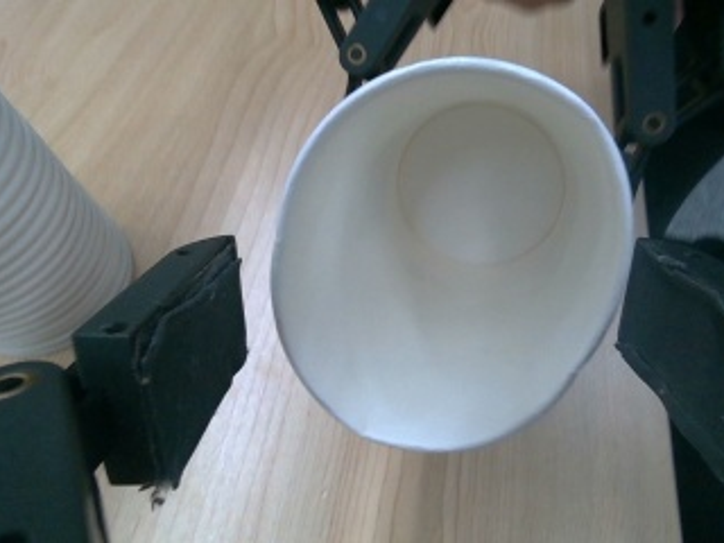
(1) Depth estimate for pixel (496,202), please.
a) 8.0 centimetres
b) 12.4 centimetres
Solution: b
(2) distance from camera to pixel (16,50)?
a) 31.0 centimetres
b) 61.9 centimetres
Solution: a
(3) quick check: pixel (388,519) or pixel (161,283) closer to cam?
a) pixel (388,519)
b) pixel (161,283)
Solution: b
